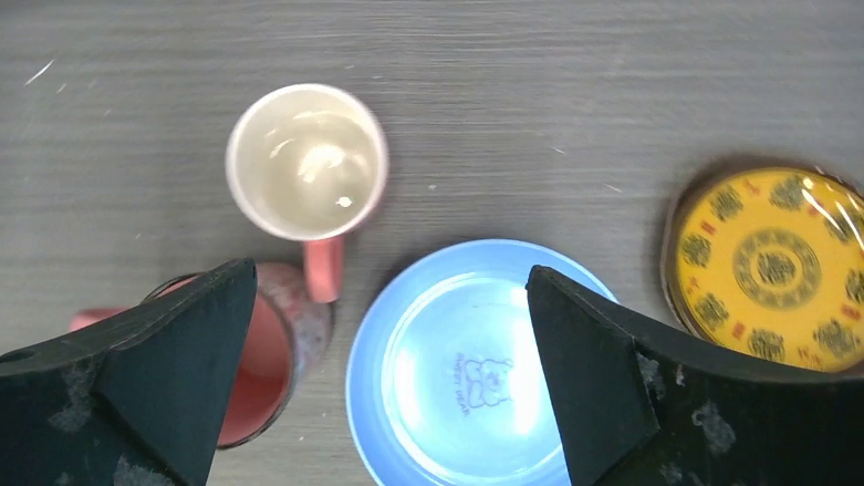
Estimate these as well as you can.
Where the yellow patterned plate at (764, 247) is the reference, is the light-blue plate at (448, 403) right or left of it in the photo?
Answer:
left
do the fingertips overshoot the light-blue plate at (448, 403) when the gripper goes 0.6 inches forward? Yes or no?
Answer:
No.
To reach the yellow patterned plate at (764, 247), which vertical direction in the picture must the light-blue plate at (448, 403) travel?
Answer:
up
